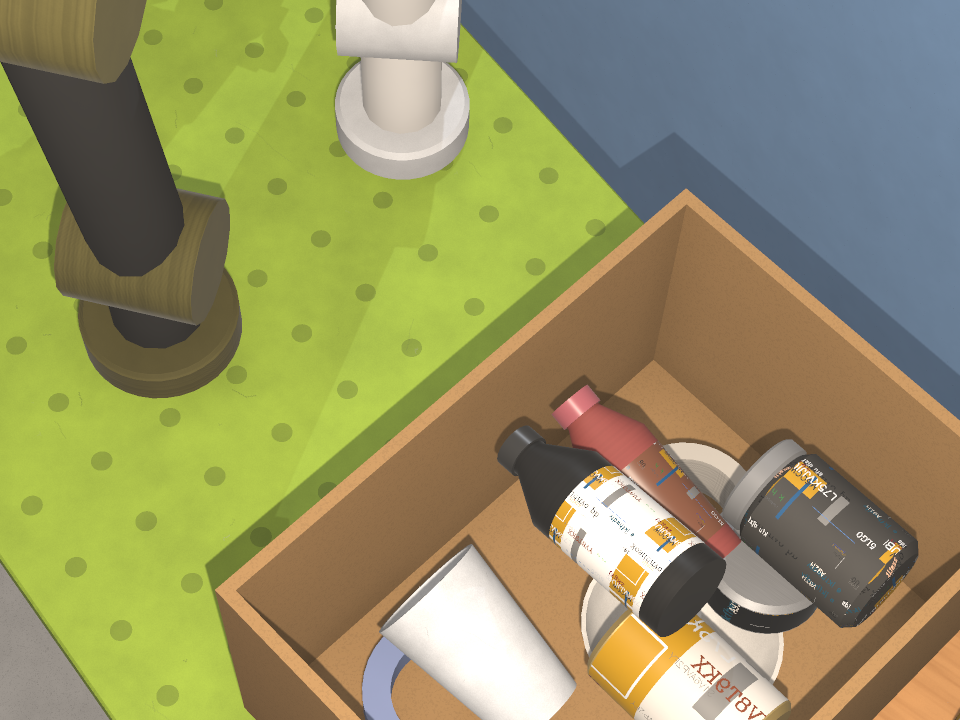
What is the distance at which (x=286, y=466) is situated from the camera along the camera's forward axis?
1475 millimetres

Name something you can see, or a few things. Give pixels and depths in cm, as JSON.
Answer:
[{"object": "bottle", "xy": [614, 531], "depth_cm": 122.3}]

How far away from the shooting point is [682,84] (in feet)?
6.710

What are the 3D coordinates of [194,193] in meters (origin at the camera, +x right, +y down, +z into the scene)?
(-0.195, -0.114, 1.409)

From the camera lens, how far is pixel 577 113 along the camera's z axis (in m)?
2.293

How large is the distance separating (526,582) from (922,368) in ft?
2.192

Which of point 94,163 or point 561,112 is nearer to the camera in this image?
point 94,163

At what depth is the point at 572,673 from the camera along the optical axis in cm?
140.4

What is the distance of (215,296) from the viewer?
57.07 inches

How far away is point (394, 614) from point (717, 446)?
0.280 meters

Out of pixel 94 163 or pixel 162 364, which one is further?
pixel 162 364

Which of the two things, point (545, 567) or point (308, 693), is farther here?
point (545, 567)

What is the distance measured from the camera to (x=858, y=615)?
1272 millimetres

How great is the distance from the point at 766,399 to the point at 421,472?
266 millimetres

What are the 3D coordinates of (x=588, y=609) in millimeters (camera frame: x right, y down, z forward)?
(71, 162, 1341)

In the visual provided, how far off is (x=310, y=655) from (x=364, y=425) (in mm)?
185

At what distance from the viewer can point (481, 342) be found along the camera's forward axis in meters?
1.525

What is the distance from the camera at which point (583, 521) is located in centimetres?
123.2
